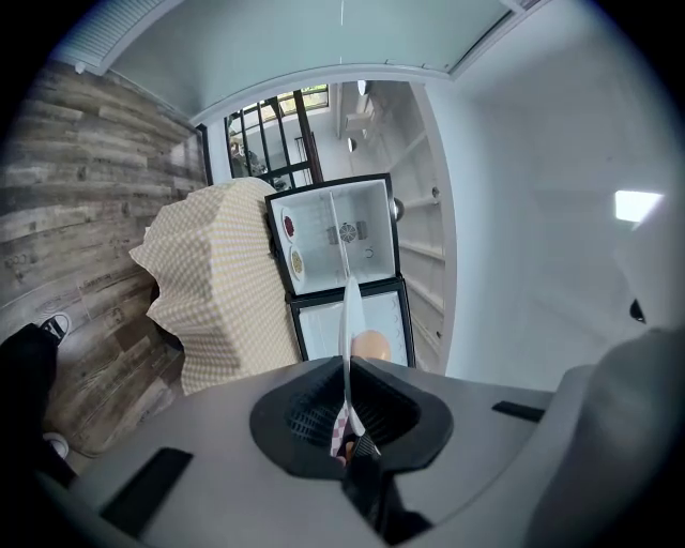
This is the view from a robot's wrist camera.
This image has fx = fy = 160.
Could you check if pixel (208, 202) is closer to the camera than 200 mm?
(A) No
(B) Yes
(A)
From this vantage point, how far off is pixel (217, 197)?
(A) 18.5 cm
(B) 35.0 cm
(B)
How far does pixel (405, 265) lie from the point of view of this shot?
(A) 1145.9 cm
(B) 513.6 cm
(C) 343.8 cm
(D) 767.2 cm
(B)
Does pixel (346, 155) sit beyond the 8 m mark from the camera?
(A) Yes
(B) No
(B)
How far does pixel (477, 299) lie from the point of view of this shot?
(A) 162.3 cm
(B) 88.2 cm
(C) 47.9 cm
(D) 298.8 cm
(A)
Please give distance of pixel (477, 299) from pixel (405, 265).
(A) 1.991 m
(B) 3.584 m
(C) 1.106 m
(B)
